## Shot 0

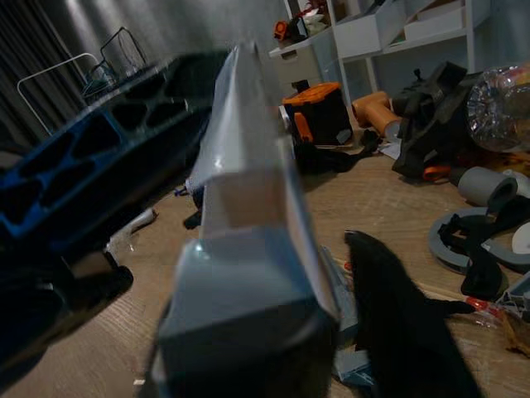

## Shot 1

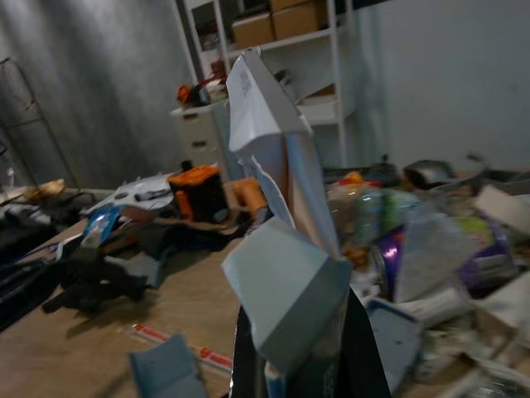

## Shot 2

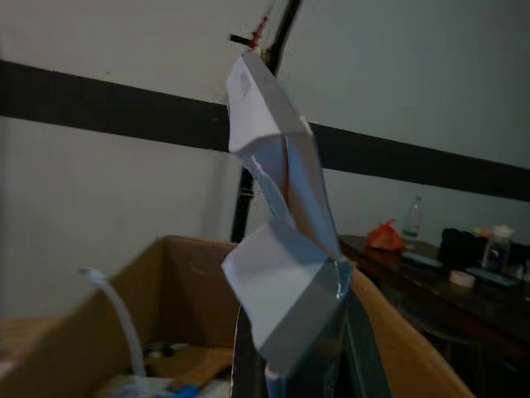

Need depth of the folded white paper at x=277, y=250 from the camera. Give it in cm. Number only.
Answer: 6.6
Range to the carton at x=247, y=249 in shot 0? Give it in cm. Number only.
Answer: 6.2
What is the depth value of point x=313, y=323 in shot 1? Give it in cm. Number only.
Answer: 6.2
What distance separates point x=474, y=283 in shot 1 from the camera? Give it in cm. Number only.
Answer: 34.0
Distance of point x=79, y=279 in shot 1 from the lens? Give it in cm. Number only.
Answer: 48.7
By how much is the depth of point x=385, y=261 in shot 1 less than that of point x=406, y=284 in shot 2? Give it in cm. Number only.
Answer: 70.8
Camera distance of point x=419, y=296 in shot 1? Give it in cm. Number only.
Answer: 31.5
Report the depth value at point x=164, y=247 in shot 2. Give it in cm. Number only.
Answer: 50.1
